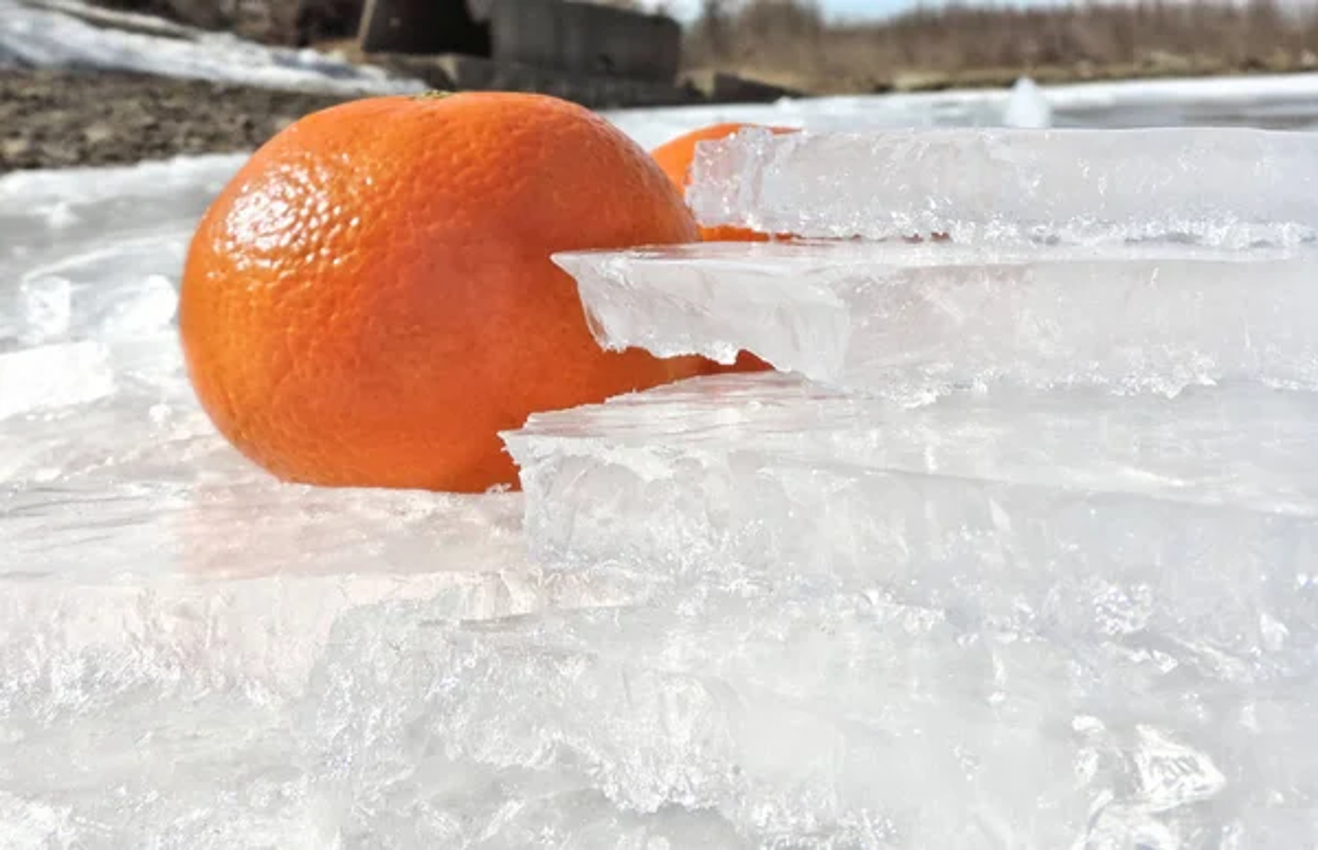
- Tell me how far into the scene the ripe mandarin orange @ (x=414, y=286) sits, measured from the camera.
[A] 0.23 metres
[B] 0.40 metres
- A
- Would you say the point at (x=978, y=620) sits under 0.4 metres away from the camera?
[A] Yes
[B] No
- A
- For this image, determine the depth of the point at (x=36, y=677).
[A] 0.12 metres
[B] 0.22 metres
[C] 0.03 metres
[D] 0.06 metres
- B
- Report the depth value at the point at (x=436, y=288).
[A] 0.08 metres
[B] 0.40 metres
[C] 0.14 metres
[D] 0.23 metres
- D
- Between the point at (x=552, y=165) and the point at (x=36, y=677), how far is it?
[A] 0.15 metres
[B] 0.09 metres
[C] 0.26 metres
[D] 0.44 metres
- B
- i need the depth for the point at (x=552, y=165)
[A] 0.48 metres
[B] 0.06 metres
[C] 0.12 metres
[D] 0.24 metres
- D
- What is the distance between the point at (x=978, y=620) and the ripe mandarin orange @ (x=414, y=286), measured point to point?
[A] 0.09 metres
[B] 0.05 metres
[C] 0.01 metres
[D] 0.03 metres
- A
